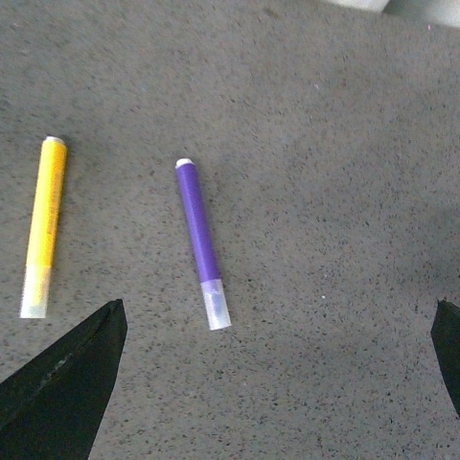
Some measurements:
If the gripper were directly over the purple pen at (208, 272) but should be over the yellow-green pen at (40, 256), which way should it shift to correct the error, left or right?
Answer: Left.
If the picture were rotated 90 degrees to the left, would the purple pen at (208, 272) sit above or below the yellow-green pen at (40, 256)?
Answer: Above.
